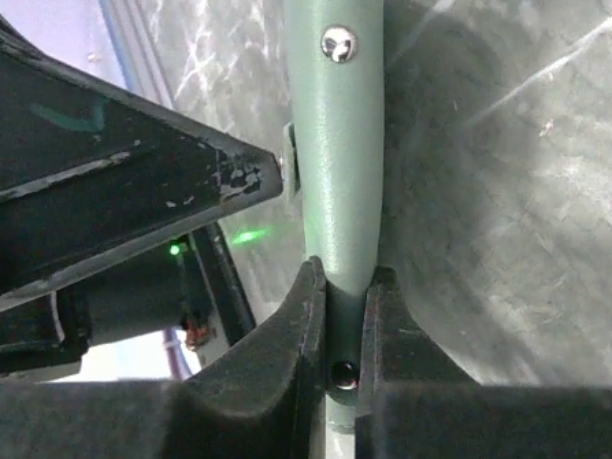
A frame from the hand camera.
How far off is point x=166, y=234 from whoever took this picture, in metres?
0.162
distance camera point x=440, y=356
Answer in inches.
3.4
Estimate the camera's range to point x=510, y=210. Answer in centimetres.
13.3
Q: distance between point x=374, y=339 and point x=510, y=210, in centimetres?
5.7
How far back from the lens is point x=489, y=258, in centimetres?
14.3
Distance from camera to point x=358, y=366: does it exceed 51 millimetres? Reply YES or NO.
YES
